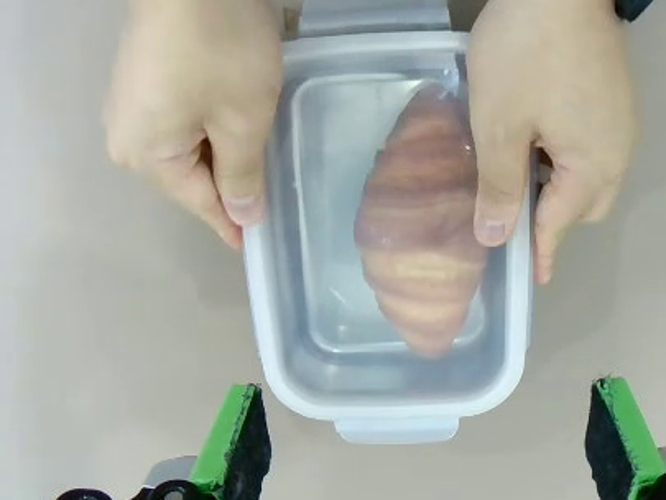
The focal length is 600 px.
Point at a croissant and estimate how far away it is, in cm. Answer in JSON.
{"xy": [423, 221], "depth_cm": 28.2}
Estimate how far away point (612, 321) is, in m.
0.351
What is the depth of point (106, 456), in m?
0.388
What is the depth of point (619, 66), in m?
0.207
